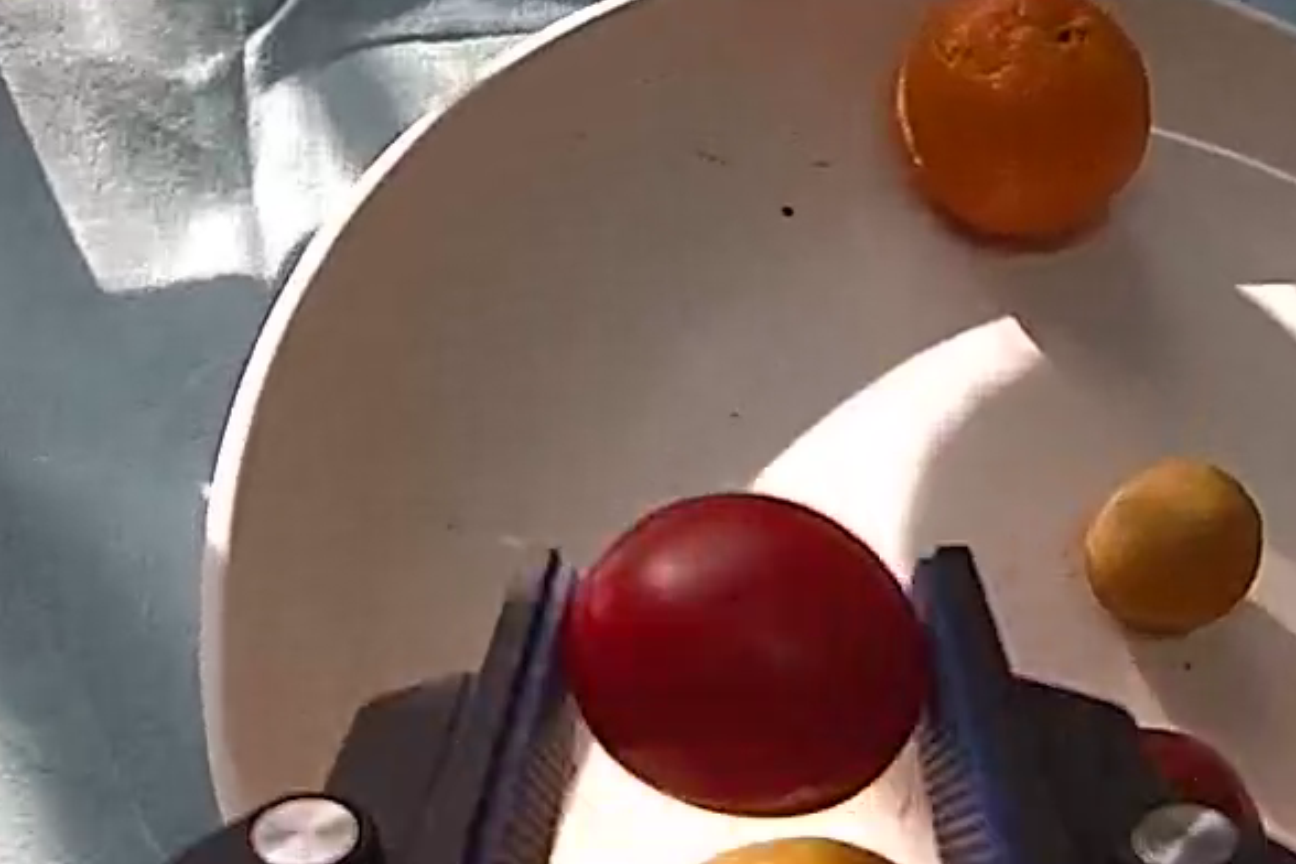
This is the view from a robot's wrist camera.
Which vertical direction in the frame gets the small yellow fruit at column 1173, row 554 over to the white plate at column 646, row 265? up
From where the camera sits, is the red tomato at column 743, row 653 farther or closer than the white plate at column 646, row 265? closer
For the small yellow fruit at column 1173, row 554, the stationary target, which direction must the red tomato at column 743, row 653 be moved horizontally in the image? right
Getting the small yellow fruit at column 1173, row 554 to the white plate at column 646, row 265 means moving it which way on screen, right or left? left
With an aperture of 6.3 cm, is the gripper wide enough for the red tomato at column 743, row 653? yes
